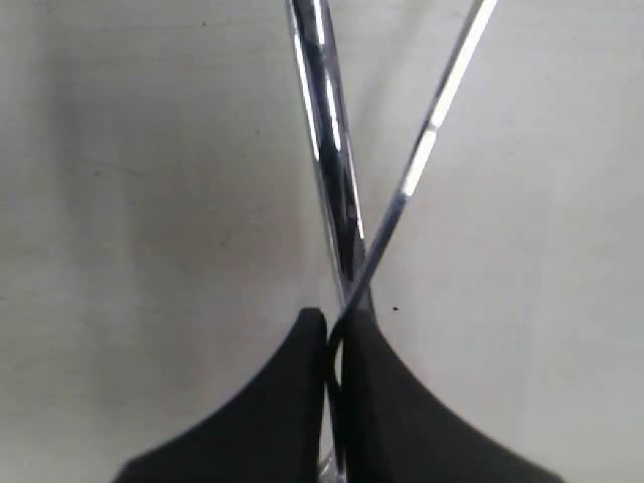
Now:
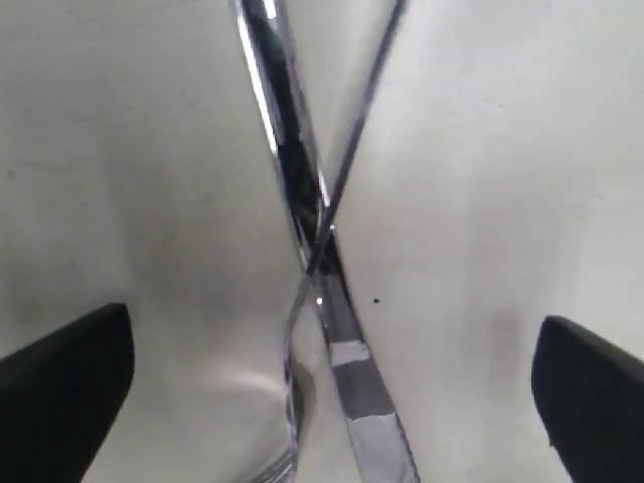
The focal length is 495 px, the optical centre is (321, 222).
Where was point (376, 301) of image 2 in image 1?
[395, 309]
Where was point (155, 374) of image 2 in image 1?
[196, 356]
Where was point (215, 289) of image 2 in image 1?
[257, 286]
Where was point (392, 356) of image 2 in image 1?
[402, 357]
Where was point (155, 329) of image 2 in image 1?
[201, 316]
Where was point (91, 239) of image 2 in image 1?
[158, 235]
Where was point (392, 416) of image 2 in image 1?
hidden
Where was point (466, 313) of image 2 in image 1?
[468, 324]
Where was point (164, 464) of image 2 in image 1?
hidden
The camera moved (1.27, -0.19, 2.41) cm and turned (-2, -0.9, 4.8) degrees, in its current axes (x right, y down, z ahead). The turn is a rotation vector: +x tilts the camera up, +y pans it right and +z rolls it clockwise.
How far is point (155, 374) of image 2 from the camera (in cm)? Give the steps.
Same point in image 1: (196, 356)
Lens distortion: small
Without the rotation = (196, 356) rotated by (2, 0.9, -4.8) degrees = (216, 347)
Disparity in x = 216 - 155 = 61 px
Pixels from centre = 216 - 321 = -105 px
Depth = (focal length * move right - pixels from centre * move ahead) / disparity = (495 * 1.27 - (-105) * 2.41) / 61 = (628.65 - (-253.05)) / 61 = 881.7 / 61 = 14.5 cm
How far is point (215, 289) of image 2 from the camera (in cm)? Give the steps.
Same point in image 1: (257, 286)
Lens distortion: small
Without the rotation = (257, 286) rotated by (2, 0.9, -4.8) degrees = (270, 273)
Disparity in x = 270 - 215 = 55 px
Pixels from centre = 270 - 321 = -51 px
Depth = (focal length * move right - pixels from centre * move ahead) / disparity = (495 * 1.27 - (-51) * 2.41) / 55 = (628.65 - (-122.91)) / 55 = 751.56 / 55 = 13.7 cm
